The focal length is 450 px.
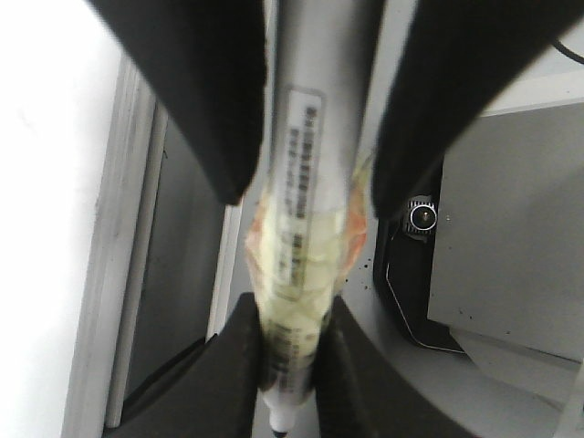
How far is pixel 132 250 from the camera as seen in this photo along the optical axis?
240 millimetres

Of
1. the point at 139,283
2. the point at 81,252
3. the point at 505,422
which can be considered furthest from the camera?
the point at 505,422

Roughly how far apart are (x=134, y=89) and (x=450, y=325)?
0.676 m

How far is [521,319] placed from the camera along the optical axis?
567 mm

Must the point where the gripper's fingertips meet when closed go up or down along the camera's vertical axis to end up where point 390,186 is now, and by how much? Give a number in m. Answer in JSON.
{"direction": "up", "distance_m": 0.035}

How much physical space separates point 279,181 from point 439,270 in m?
0.788

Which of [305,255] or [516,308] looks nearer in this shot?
[305,255]

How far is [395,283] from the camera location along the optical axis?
2.943 ft

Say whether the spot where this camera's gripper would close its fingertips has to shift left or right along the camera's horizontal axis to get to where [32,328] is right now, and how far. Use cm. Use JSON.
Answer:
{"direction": "left", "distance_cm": 11.6}

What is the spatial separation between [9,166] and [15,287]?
0.172 ft

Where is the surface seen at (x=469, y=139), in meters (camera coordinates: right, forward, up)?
(0.288, 0.736, 0.100)

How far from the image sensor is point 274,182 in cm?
7.7

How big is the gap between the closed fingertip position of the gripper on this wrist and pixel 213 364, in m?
0.039

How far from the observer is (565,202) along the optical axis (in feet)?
1.667

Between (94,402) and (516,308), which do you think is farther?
(516,308)

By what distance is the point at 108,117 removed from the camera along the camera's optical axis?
0.222 metres

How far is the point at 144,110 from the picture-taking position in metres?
0.232

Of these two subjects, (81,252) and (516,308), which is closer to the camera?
(81,252)

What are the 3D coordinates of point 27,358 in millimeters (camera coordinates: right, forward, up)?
(-119, 203, -71)

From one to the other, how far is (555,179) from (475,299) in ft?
0.745

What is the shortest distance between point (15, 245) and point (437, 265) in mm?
737

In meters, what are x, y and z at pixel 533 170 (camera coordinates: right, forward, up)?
(0.301, 0.567, 0.038)

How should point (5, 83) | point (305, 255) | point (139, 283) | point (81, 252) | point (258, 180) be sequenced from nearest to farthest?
point (305, 255) → point (5, 83) → point (81, 252) → point (258, 180) → point (139, 283)

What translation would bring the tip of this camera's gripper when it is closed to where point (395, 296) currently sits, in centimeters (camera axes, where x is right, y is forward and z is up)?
(20.6, 78.2, -15.7)

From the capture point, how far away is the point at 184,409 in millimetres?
66

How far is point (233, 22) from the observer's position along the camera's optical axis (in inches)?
2.07

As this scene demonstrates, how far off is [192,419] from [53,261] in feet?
0.569
